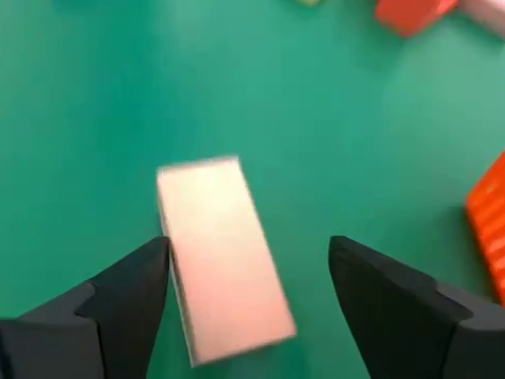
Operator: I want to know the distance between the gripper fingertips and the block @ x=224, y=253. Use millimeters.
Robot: About 14 millimeters
